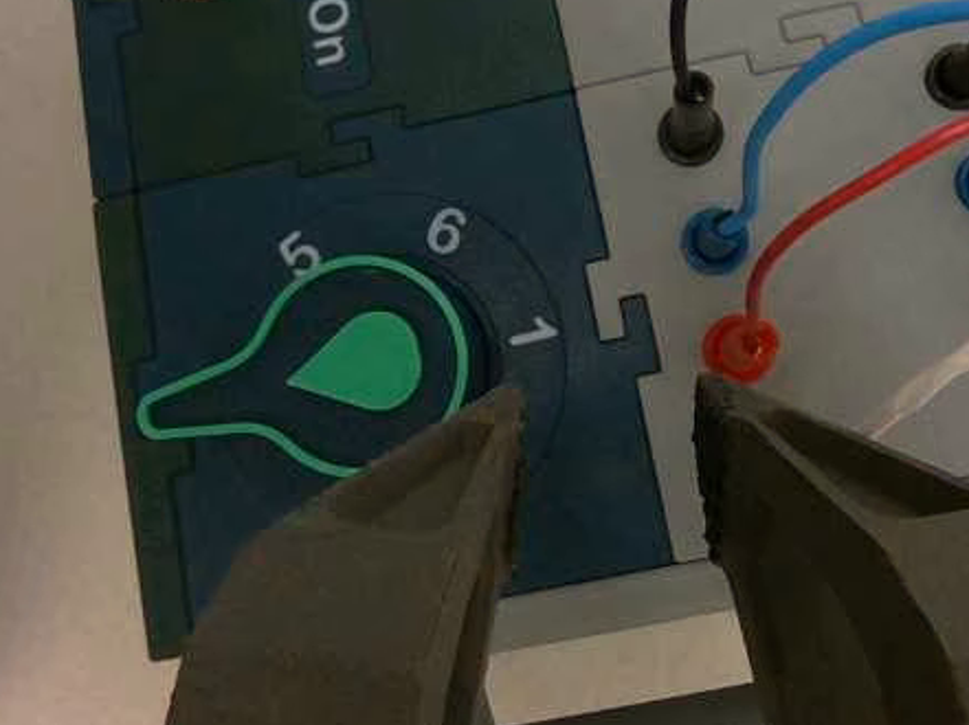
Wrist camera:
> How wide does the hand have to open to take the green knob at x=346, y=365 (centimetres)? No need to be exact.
2 cm
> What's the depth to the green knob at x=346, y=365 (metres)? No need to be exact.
0.18 m
